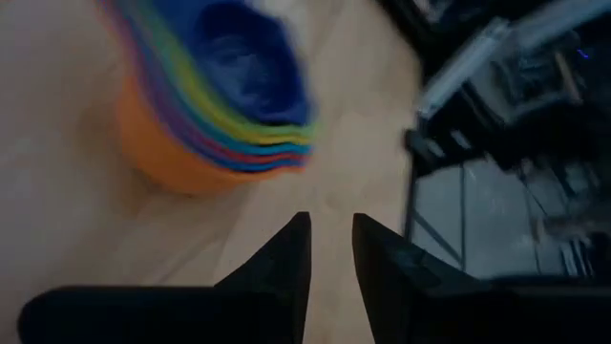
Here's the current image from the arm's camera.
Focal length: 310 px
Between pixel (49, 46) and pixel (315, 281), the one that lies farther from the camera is pixel (315, 281).
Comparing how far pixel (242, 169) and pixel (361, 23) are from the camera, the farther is pixel (361, 23).
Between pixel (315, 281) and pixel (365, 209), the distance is 8 cm.
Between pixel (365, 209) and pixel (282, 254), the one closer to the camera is pixel (282, 254).
